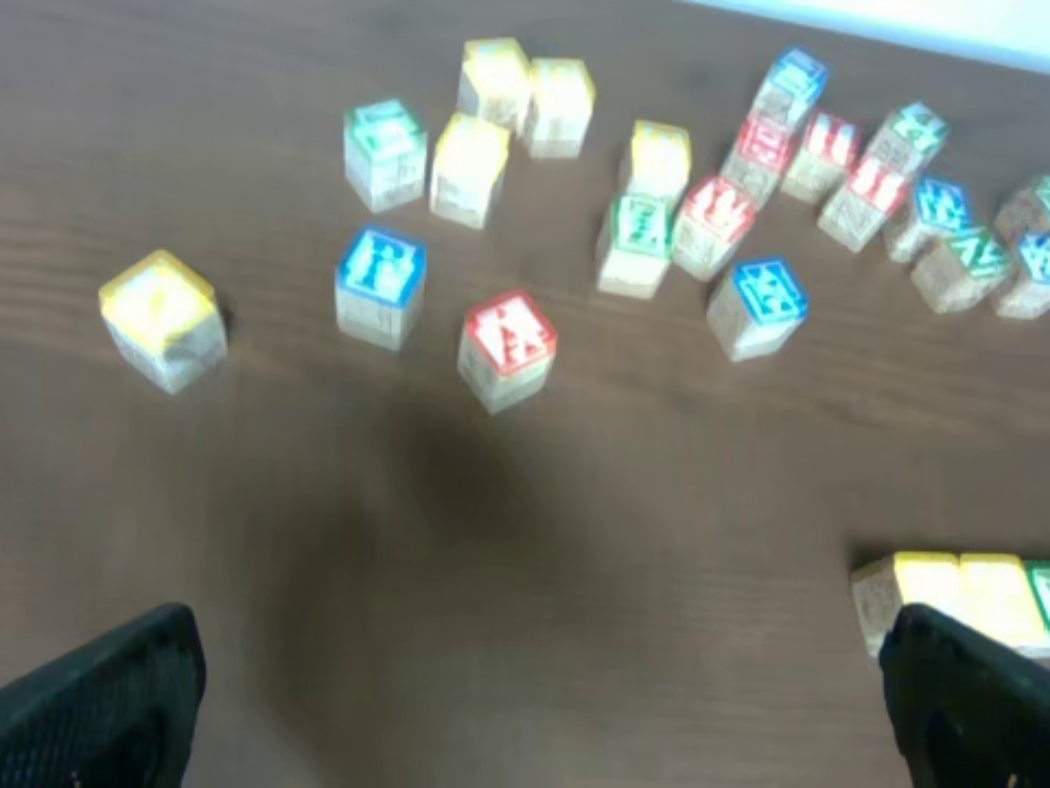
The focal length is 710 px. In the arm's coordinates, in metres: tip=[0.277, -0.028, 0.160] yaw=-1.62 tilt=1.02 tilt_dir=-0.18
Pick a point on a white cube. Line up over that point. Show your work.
White cube: pixel (510, 335)
Going straight down, the gripper lands at: (423, 756)
Offset right in the image ≈ 0.018 m
Offset up in the image ≈ 0.153 m
Image right, in the arm's axes = (cos(yaw), sin(yaw)) = (cos(-1.62), sin(-1.62)) = (-0.049, -0.999)
Image up, in the arm's axes = (-sin(yaw), cos(yaw)) = (0.999, -0.049)
Move = offset right × image right + offset up × image up = 0.018 × (-0.049, -0.999) + 0.153 × (0.999, -0.049) = (0.152, -0.025) m
Target = tip + move = (0.277, -0.028) + (0.152, -0.025) = (0.429, -0.053) m
Distance to move = √(0.152² + (-0.025)²) = 0.154 m
Lined up already (within 0.02 m)? 0.154 ≥ 0.02, so no
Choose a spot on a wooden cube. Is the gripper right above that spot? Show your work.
Wooden cube: pixel (160, 307)
Going straight down, the gripper lands at: (423, 756)
Offset right in the image ≈ -0.114 m
Offset up in the image ≈ 0.146 m
Image right, in the arm's axes = (cos(yaw), sin(yaw)) = (cos(-1.62), sin(-1.62)) = (-0.049, -0.999)
Image up, in the arm's axes = (-sin(yaw), cos(yaw)) = (0.999, -0.049)
Move = offset right × image right + offset up × image up = -0.114 × (-0.049, -0.999) + 0.146 × (0.999, -0.049) = (0.151, 0.107) m
Target = tip + move = (0.277, -0.028) + (0.151, 0.107) = (0.428, 0.079) m
Distance to move = √(0.151² + 0.107²) = 0.185 m
Lined up (within 0.02 m)? 0.185 ≥ 0.02, so no
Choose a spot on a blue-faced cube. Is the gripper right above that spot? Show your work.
Blue-faced cube: pixel (757, 309)
Going straight down, the gripper lands at: (423, 756)
Offset right in the image ≈ 0.134 m
Offset up in the image ≈ 0.186 m
Image right, in the arm's axes = (cos(yaw), sin(yaw)) = (cos(-1.62), sin(-1.62)) = (-0.049, -0.999)
Image up, in the arm's axes = (-sin(yaw), cos(yaw)) = (0.999, -0.049)
Move = offset right × image right + offset up × image up = 0.134 × (-0.049, -0.999) + 0.186 × (0.999, -0.049) = (0.179, -0.143) m
Target = tip + move = (0.277, -0.028) + (0.179, -0.143) = (0.456, -0.171) m
Distance to move = √(0.179² + (-0.143)²) = 0.229 m
Lined up (within 0.02 m)? 0.229 ≥ 0.02, so no
